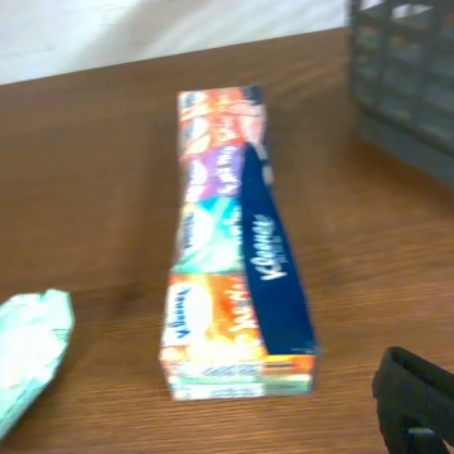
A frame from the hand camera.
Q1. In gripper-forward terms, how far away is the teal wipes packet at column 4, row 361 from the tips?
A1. about 10.0 centimeters

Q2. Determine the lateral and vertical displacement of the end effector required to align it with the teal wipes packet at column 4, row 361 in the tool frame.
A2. left by 9.5 centimeters; down by 9.4 centimeters

